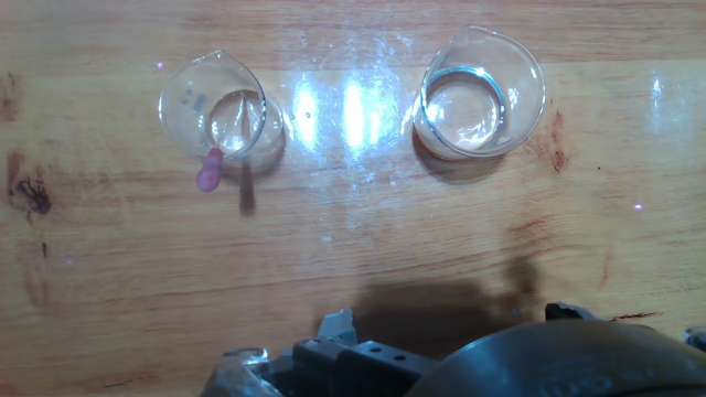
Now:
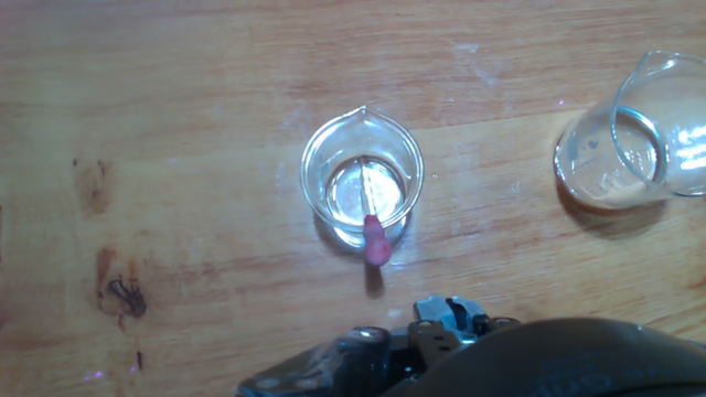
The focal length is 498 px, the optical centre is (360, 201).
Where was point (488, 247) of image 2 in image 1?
[347, 181]
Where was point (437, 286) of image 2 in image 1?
[301, 210]
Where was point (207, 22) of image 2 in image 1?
out of view
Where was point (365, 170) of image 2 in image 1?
[247, 103]
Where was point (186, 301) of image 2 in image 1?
[84, 204]
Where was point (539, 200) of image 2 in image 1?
[397, 144]
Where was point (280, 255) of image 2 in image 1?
[167, 172]
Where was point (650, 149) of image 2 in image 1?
[493, 108]
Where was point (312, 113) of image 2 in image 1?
[203, 45]
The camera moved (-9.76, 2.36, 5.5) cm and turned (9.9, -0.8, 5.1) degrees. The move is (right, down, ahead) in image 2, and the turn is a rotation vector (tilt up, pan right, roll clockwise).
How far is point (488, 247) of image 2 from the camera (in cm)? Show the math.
Match in image 1: (347, 181)
Lens distortion: small
Without the rotation = (347, 181) rotated by (-9.9, 0.8, -5.1) degrees = (356, 268)
Parallax in x = 356 − 488 = -132 px
Pixels from centre = 356 − 360 = -4 px
Depth = (focal length × move right − pixels from centre × move ahead) / parallax = (498 × (-9.76) − (-4) × 5.5) / (-132) = (-4860.48 − (-22)) / (-132) = -4838.48 / (-132) = 36.7 cm
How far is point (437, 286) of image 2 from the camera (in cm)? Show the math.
Match in image 1: (301, 210)
Lens distortion: small
Without the rotation = (301, 210) rotated by (-9.9, 0.8, -5.1) degrees = (312, 302)
Parallax in x = 312 − 437 = -125 px
Pixels from centre = 312 − 360 = -48 px
Depth = (focal length × move right − pixels from centre × move ahead) / parallax = (498 × (-9.76) − (-48) × 5.5) / (-125) = (-4860.48 − (-264)) / (-125) = -4596.48 / (-125) = 36.8 cm
